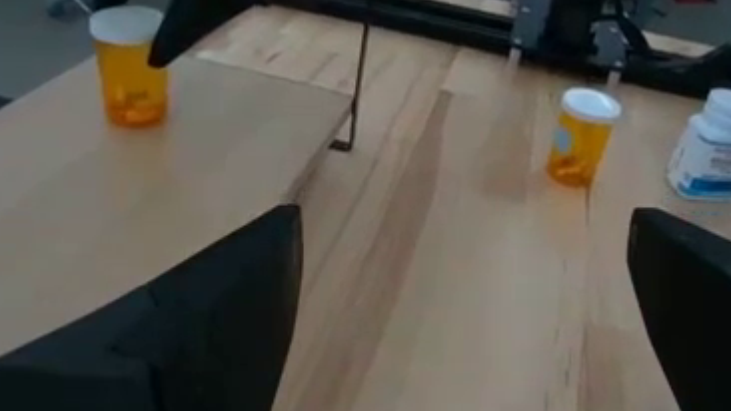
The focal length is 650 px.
0.2 m forward along the gripper axis — would that still leave it short of the orange medicine bottle? Yes or no?
yes
How far do I need to slide sideways to line up with the orange medicine bottle, in meters?
left: 0.186
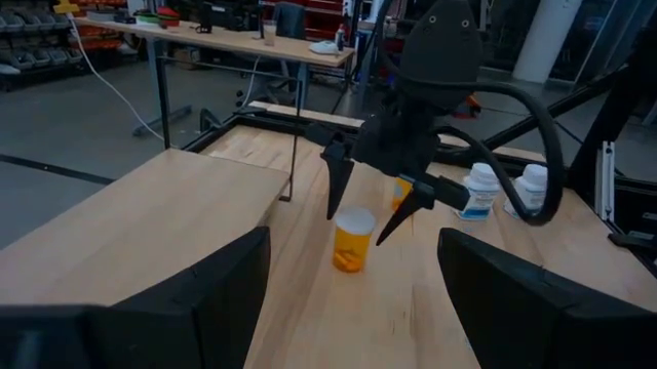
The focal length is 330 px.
0.6 m forward along the gripper axis — would that still leave it short of the orange bottle at pixel x=352, y=239? Yes or no?
no
